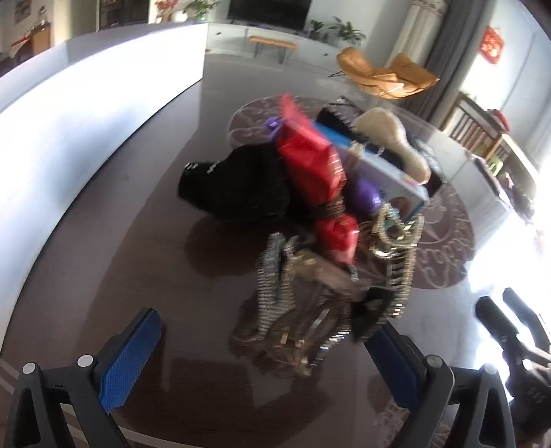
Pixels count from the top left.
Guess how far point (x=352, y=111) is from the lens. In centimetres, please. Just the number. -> 40.3
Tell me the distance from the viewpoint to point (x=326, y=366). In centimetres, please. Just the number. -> 13.1
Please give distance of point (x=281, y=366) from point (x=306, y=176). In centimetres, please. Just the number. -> 12.1
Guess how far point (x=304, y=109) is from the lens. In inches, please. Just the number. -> 13.6
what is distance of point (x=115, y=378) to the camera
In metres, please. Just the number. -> 0.056
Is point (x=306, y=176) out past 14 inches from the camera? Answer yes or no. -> No.
